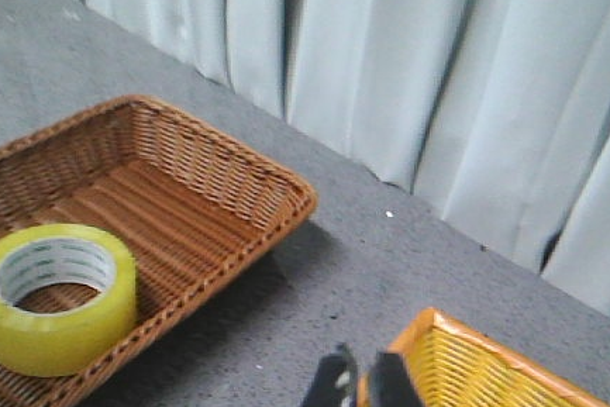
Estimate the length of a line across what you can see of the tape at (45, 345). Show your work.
Actual size ≈ 11.7 cm
Edge pixels: (52, 224), (52, 375)
Size in the image = 375 - 224 = 151 px
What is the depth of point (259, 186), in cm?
63.2
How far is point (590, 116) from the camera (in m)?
0.565
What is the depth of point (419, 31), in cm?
64.3
